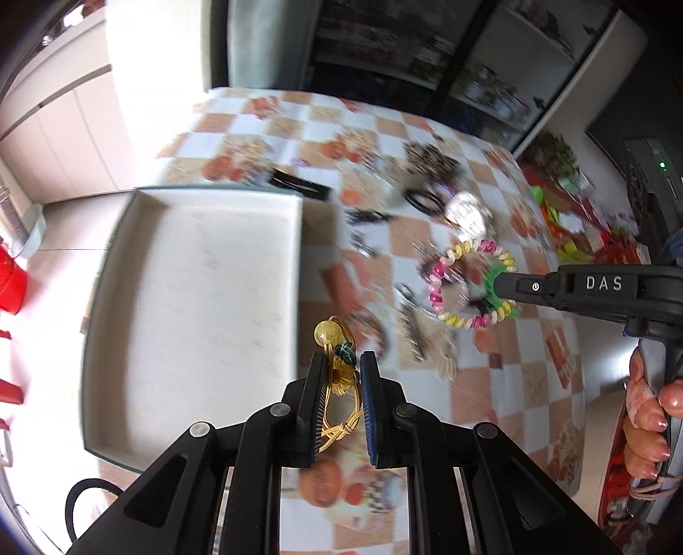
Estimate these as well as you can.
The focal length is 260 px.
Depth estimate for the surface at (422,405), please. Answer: 9.7 in
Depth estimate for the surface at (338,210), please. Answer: 12.4 in
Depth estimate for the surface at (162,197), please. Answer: 9.6 in
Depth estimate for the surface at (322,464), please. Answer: 8.1 in
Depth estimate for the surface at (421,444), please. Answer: 2.3 in
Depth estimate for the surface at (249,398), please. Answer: 8.3 in
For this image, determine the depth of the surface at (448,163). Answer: 14.5 in
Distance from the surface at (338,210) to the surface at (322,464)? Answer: 11.1 in
